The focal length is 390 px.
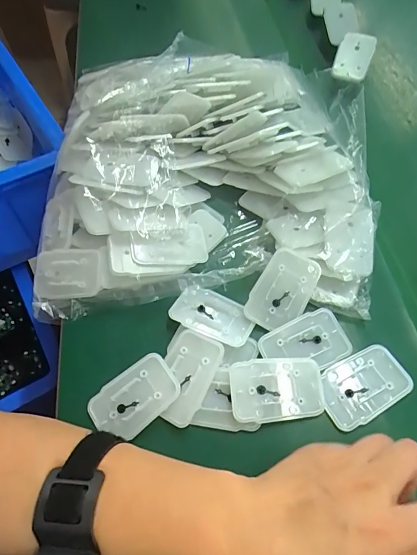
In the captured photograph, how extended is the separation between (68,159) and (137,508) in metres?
0.30

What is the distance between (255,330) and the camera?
323 millimetres

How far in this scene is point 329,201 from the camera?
1.130 ft

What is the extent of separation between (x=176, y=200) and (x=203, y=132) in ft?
0.28

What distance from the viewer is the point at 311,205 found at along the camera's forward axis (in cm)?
34.5

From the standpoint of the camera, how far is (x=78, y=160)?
37.5 centimetres

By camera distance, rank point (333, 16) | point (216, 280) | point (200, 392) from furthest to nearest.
point (333, 16)
point (216, 280)
point (200, 392)

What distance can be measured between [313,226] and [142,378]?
0.609 feet

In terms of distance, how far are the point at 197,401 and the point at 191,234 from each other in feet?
0.48

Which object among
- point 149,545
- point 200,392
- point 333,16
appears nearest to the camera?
point 149,545

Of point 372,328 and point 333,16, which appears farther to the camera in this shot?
point 333,16

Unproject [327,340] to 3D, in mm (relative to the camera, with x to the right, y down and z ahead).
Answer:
(96, 51, 312)

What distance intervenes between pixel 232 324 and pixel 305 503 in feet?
0.47

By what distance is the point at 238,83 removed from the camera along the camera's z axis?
37.5cm

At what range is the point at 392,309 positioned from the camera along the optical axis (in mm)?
319

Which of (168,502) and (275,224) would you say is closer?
(168,502)

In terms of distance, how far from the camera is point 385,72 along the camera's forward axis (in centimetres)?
47.0

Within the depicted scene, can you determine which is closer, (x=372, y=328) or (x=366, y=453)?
(x=366, y=453)

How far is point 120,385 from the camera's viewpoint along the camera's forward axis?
298 mm

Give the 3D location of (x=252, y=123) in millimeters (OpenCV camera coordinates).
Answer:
(43, -149, 374)

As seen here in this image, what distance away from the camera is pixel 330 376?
299mm

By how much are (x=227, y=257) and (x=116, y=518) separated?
222 mm

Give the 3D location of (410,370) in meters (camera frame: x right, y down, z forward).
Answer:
(0.156, 0.071, 0.298)
